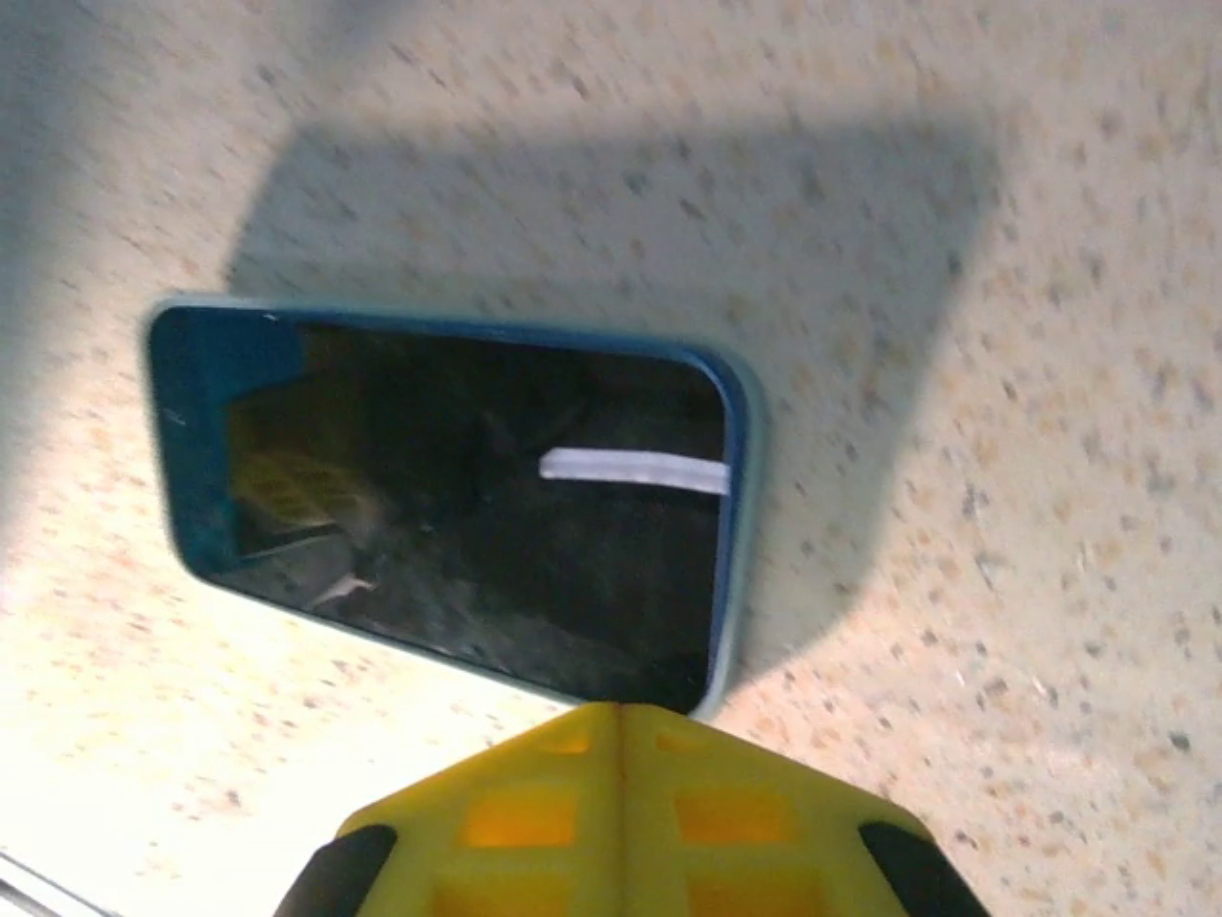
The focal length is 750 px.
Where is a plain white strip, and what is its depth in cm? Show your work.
Position in the image: (625, 467)
Endpoints: (541, 459), (728, 477)
Size in pixels = sqrt((728 - 541)**2 + (477 - 459)**2) = 188 px
Physical size ~ 3.7 cm
Distance from the camera = focal length * physical size / size in pixels = 750 * 3.7 / 188 = 14.8 cm
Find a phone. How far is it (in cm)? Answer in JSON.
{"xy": [516, 505], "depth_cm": 15.1}
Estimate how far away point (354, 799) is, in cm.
19.3
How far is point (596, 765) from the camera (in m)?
0.07
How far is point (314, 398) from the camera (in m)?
0.17
